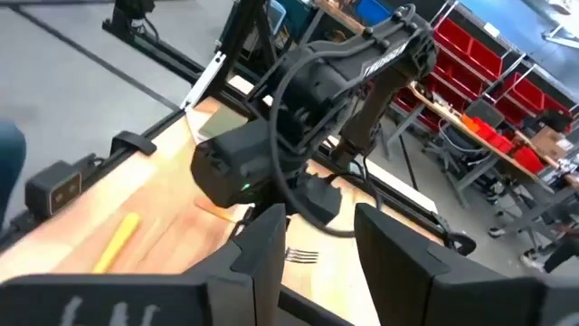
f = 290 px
- the fork along-axis offset from fingertips: 29.7cm
- Wrist image vertical direction from the gripper axis for the fork: down
